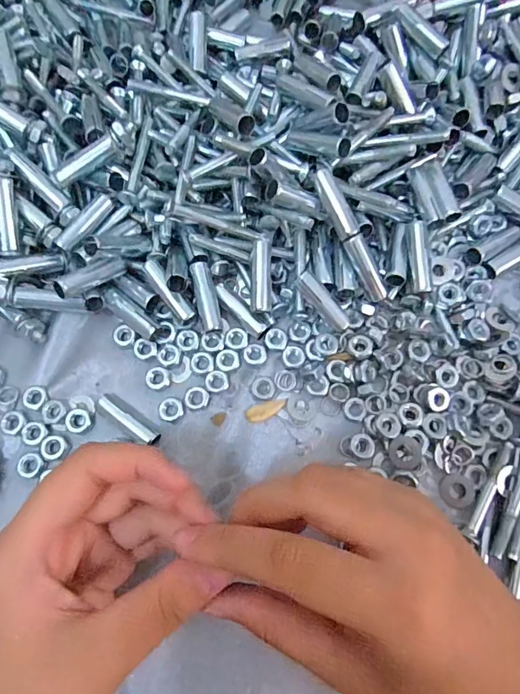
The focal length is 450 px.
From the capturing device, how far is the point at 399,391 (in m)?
0.244

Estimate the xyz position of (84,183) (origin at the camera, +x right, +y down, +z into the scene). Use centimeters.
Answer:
(-10.1, -9.4, 25.9)

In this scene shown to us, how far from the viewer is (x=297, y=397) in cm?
24.7

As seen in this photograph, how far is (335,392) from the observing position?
0.247 meters

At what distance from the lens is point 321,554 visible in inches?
5.60

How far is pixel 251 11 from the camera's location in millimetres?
337

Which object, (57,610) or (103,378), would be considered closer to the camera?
(57,610)

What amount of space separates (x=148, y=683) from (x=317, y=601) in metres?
0.125

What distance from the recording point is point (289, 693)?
0.672 ft

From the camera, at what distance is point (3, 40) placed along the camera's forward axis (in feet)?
0.884

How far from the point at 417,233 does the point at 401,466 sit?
0.127 metres

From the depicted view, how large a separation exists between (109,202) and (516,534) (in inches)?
10.91

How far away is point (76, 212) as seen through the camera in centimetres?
25.3

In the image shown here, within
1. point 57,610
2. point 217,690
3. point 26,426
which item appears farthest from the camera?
point 26,426

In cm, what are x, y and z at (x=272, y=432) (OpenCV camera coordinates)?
(0.7, 4.7, 24.3)

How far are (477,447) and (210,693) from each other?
0.177 meters

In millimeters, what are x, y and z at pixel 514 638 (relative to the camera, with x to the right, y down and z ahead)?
(94, 107, 162)

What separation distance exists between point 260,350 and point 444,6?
0.250 meters

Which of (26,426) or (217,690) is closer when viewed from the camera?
(217,690)

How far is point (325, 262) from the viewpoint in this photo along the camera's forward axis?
0.850 ft

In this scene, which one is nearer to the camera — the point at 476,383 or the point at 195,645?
the point at 195,645

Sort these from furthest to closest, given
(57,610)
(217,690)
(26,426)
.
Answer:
(26,426) > (217,690) > (57,610)

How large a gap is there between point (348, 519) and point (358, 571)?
0.017 meters
